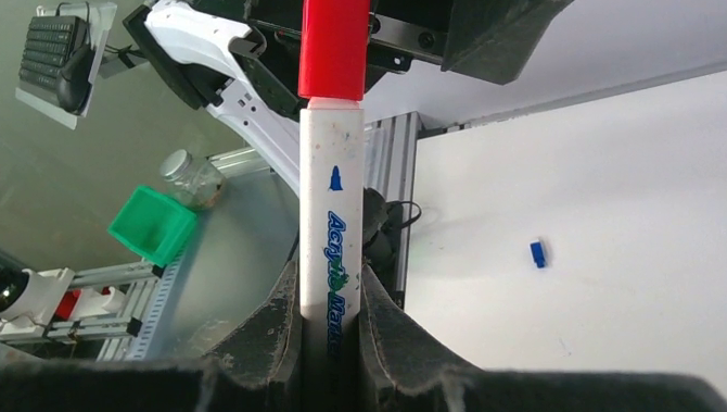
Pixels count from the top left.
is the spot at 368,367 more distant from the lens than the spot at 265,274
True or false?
False.

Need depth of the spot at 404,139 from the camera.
33.1 in.

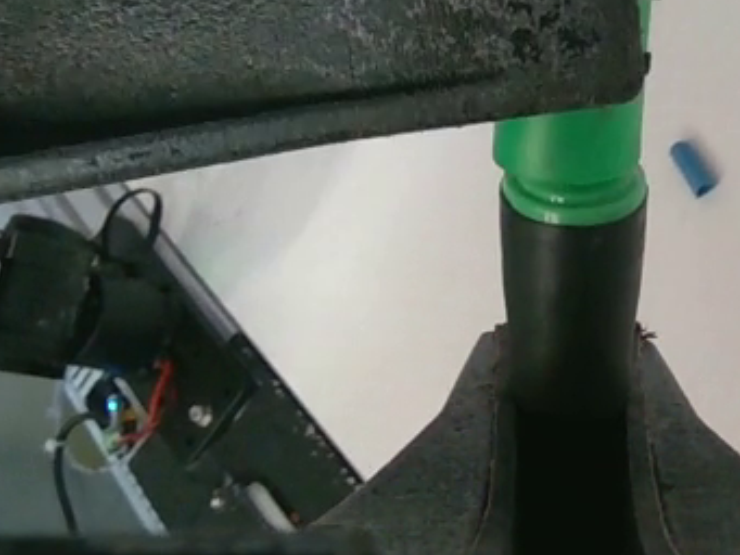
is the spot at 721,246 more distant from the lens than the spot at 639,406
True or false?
True.

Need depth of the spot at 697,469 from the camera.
3.4 in.

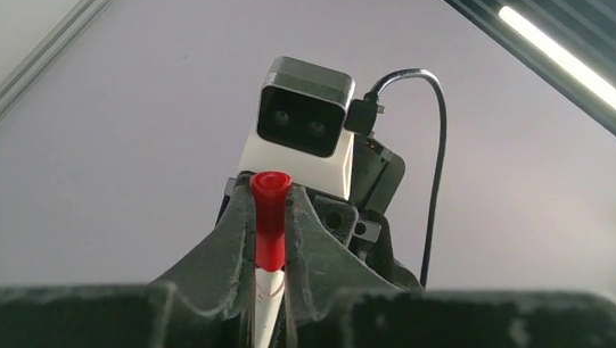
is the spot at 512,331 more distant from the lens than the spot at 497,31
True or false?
False.

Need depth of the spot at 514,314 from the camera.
1.4 in.

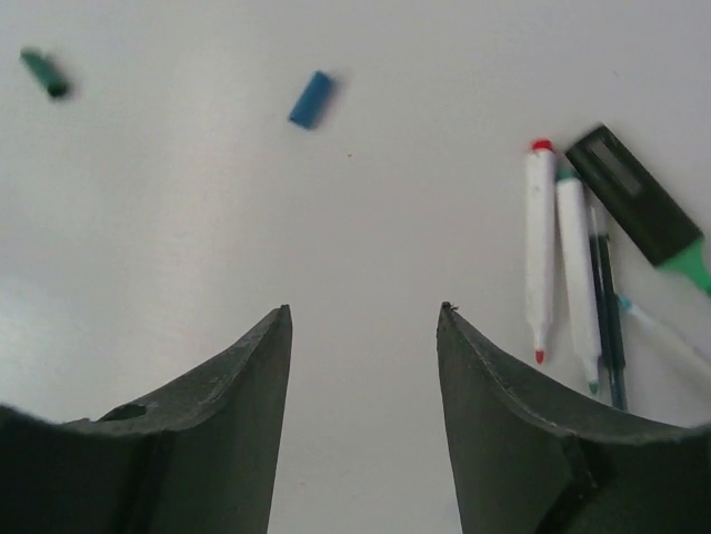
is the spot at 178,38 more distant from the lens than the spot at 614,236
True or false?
True.

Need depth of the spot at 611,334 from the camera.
9.0 in.

